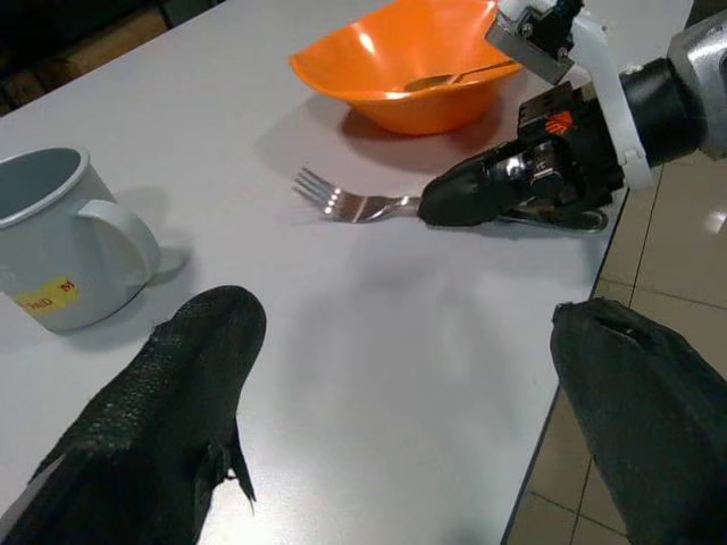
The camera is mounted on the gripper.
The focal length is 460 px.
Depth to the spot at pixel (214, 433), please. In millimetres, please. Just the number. 74
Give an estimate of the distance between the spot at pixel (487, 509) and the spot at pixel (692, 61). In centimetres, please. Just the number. 19.2
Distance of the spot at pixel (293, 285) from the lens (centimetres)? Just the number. 26.0
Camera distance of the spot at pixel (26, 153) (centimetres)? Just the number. 24.2
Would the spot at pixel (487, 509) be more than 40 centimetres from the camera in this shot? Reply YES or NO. NO
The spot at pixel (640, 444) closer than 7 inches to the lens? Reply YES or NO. YES
